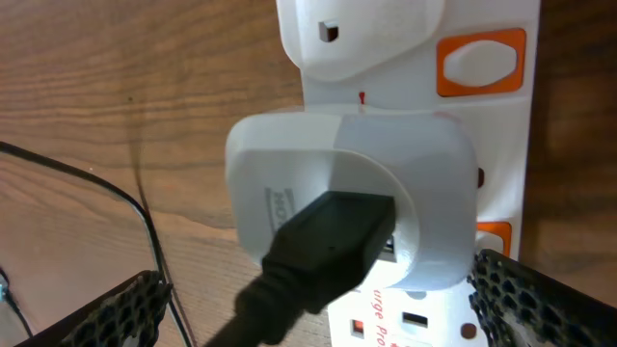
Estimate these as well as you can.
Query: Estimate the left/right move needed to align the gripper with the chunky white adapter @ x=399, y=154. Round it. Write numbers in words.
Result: Right two centimetres
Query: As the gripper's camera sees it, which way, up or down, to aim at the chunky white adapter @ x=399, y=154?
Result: Up
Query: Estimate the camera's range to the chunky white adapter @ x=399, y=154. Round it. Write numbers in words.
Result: Seven centimetres
